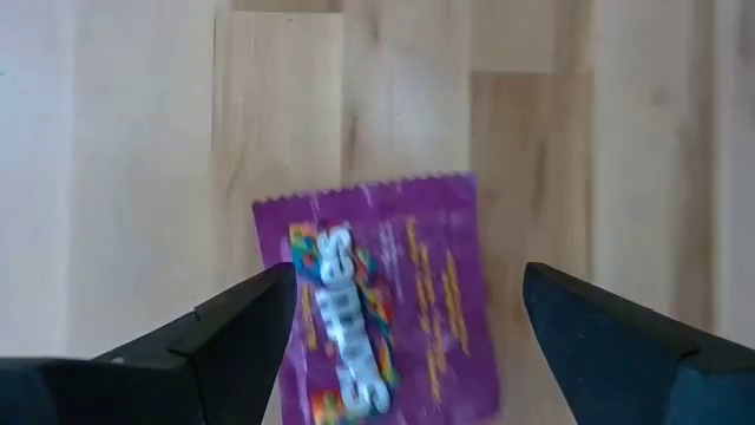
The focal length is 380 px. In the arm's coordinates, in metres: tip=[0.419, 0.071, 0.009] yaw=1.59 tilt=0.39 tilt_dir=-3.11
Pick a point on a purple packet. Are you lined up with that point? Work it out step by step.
Purple packet: pixel (383, 294)
Where the gripper would land: (411, 276)
Gap right in the image ≈ -0.009 m
Gap up in the image ≈ -0.005 m
Image right, in the arm's axes = (cos(yaw), sin(yaw)) = (cos(1.59), sin(1.59)) = (-0.019, 1.000)
Image up, in the arm's axes = (-sin(yaw), cos(yaw)) = (-1.000, -0.019)
Move = gap right × image right + gap up × image up = -0.009 × (-0.019, 1.000) + (-0.005) × (-1.000, -0.019) = (0.005, -0.009) m
Target = tip + move = (0.419, 0.071) + (0.005, -0.009) = (0.424, 0.062) m
Distance to move = √(0.005² + (-0.009)²) = 0.010 m
Lined up (within 0.02 m)? 0.010 < 0.02, so yes
